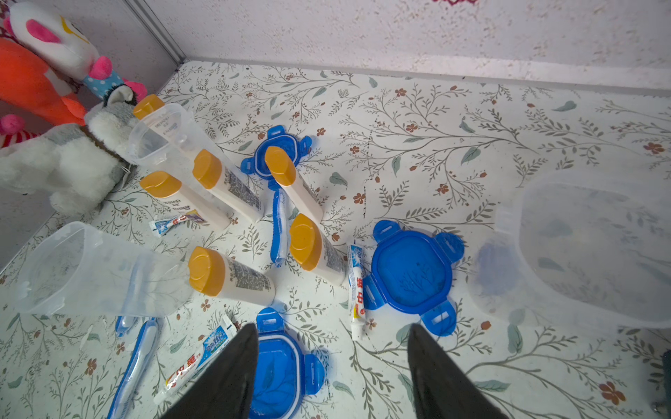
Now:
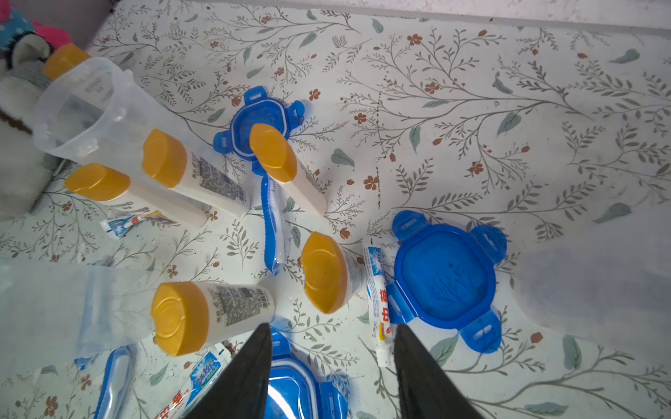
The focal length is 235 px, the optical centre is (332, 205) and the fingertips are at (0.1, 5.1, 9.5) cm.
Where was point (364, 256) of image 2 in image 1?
[347, 253]
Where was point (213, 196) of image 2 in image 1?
[236, 200]
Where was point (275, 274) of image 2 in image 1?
[277, 267]
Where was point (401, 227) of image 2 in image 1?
[380, 232]
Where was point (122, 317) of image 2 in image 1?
[155, 298]
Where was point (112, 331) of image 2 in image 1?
[146, 308]
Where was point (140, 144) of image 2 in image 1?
[192, 158]
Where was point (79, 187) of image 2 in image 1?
[149, 185]
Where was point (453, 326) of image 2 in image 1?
[416, 312]
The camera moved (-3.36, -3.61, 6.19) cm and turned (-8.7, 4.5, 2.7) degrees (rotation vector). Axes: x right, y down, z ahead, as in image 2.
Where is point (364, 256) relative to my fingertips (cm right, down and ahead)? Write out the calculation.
In image 1: (347, 253)
Lens distortion: small
With the camera's turn undone = (347, 253) rotated by (8.7, -4.5, -2.7) degrees = (330, 216)
Shift in y = 216 − 256 = -40 px
Pixels from centre = 216 − 205 = 11 px
Depth = (focal length × move down − pixels from centre × move ahead) ÷ shift = (235 × (-3.61) − 11 × 6.19) ÷ (-40) = (-848.35 − 68.09) ÷ (-40) = -916.44 ÷ (-40) = 22.9 cm
Right of the camera ≈ 3.1 cm
Down from the camera ≈ 4.6 cm
Offset = (right, down, depth) − fingertips = (3.1, 4.6, 22.9) − (0.1, 5.1, 9.5) = (3.0, -0.5, 13.4) cm
Between the fingers? no
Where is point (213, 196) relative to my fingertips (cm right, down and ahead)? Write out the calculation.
In image 1: (236, 200)
Lens distortion: small
With the camera's turn undone = (236, 200) rotated by (8.7, -4.5, -2.7) degrees = (211, 168)
Shift in y = 168 − 196 = -28 px
Pixels from centre = 168 − 205 = -37 px
Depth = (focal length × move down − pixels from centre × move ahead) ÷ shift = (235 × (-3.61) − (-37) × 6.19) ÷ (-28) = (-848.35 − (-229.03)) ÷ (-28) = -619.32 ÷ (-28) = 22.1 cm
Right of the camera = (x − centre x) × depth ÷ focal length = (213 − 332) × 22.1 ÷ 235 = -11.2 cm
Down from the camera = (y − centre y) × depth ÷ focal length = (196 − 205) × 22.1 ÷ 235 = -0.8 cm
Offset = (right, down, depth) − fingertips = (-11.2, -0.8, 22.1) − (0.1, 5.1, 9.5) = (-11.3, -5.9, 12.6) cm
Between the fingers? no
